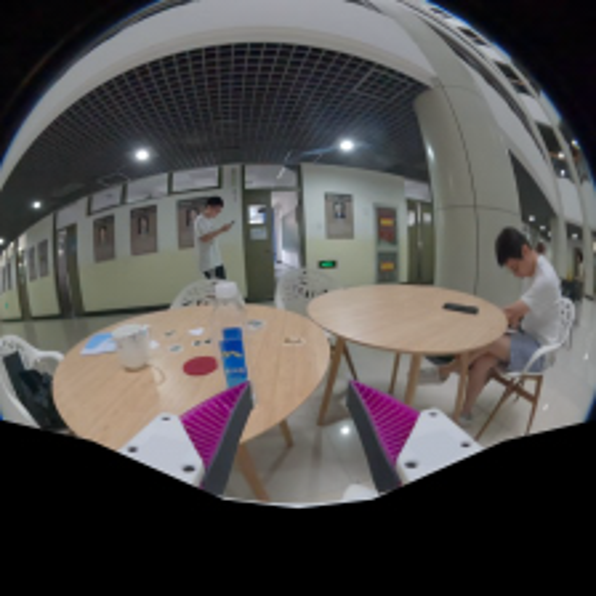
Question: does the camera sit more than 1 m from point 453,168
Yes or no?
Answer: Yes.

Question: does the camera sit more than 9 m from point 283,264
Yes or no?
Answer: No.

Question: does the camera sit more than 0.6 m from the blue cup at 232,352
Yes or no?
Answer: No.

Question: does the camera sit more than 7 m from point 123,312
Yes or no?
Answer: No.

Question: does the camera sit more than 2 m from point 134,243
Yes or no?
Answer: Yes.

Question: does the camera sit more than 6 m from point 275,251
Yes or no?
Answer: No.

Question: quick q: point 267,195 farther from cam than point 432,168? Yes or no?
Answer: Yes.

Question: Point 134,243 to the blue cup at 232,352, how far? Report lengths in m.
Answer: approx 4.3 m

